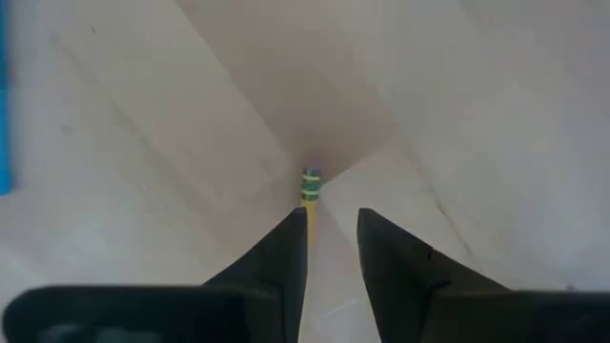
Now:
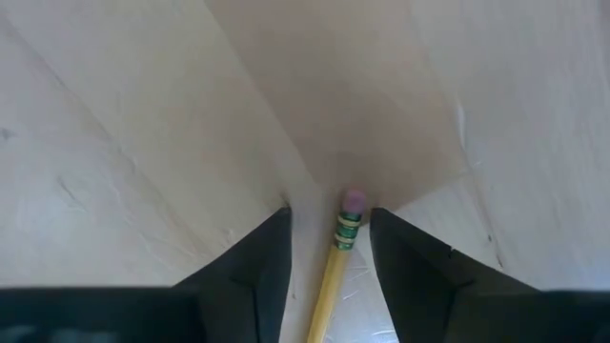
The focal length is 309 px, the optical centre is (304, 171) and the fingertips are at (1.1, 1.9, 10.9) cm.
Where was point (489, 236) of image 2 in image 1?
[428, 188]
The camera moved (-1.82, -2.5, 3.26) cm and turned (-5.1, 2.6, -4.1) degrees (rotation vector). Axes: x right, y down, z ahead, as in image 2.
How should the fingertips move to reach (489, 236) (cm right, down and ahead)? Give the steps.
In image 1: (428, 188)
Lens distortion: small
With the camera's turn undone = (428, 188) rotated by (5.1, -2.6, 4.1) degrees = (411, 169)
Shift in x = 411 - 489 = -78 px
Pixels from centre = 411 - 304 = 107 px
Depth = (focal length × move right - pixels from centre × move ahead) / shift = (309 × (-1.82) - 107 × 3.26) / (-78) = (-562.38 - 348.82) / (-78) = -911.2 / (-78) = 11.7 cm
Right of the camera = (x - centre x) × depth / focal length = (489 - 304) × 11.7 / 309 = 7.0 cm
Down from the camera = (y - centre y) × depth / focal length = (236 - 171) × 11.7 / 309 = 2.5 cm
Offset = (right, down, depth) - fingertips = (7.0, 2.5, 11.7) - (1.1, 1.9, 10.9) = (5.9, 0.6, 0.8) cm
Would closing now pinch that exact spot? no
